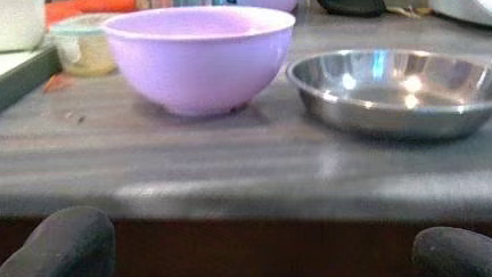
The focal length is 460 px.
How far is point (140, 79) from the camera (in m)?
0.31
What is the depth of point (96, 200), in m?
0.25
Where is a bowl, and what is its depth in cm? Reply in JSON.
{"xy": [199, 55], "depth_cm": 28.5}
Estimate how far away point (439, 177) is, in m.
0.26
